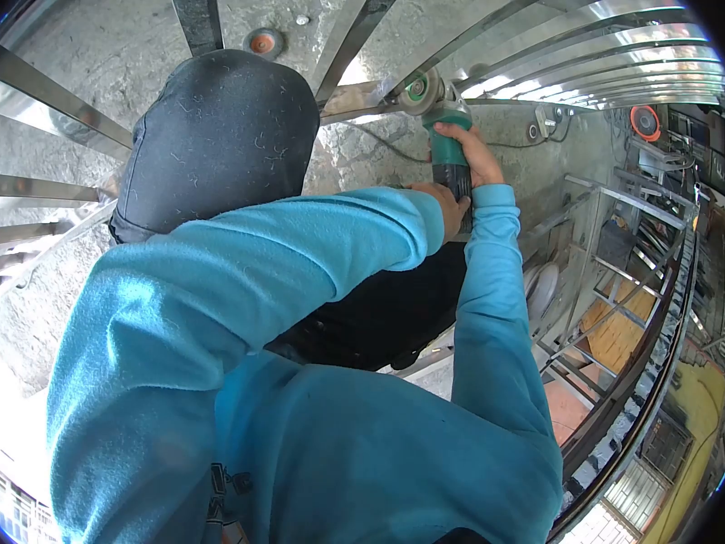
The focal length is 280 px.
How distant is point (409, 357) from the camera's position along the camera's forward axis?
1.636ft

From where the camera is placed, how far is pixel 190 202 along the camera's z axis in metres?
0.14

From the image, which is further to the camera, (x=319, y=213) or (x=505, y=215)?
(x=505, y=215)

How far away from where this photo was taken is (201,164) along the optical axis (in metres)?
0.13

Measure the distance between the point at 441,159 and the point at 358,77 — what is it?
331 millimetres

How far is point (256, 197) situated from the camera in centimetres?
16.1

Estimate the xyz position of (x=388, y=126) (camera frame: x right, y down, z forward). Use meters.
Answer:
(0.067, -0.352, 0.611)

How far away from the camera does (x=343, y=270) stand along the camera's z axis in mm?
184

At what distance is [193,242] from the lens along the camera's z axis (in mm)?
125

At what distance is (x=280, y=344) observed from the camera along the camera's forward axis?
1.203 ft

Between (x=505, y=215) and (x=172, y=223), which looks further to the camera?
(x=505, y=215)

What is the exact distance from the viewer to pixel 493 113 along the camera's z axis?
688 mm

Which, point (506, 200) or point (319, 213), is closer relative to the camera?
point (319, 213)

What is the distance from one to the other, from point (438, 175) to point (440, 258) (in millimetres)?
155

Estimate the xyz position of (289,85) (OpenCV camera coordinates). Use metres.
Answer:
(-0.041, -0.109, 0.131)

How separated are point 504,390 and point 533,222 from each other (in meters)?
0.97

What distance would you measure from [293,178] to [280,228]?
0.04 meters

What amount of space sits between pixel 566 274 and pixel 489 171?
60.58 inches

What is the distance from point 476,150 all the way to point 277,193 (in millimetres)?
316

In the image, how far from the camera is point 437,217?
242 mm

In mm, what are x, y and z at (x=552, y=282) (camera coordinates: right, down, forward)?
(932, 48, 1134)
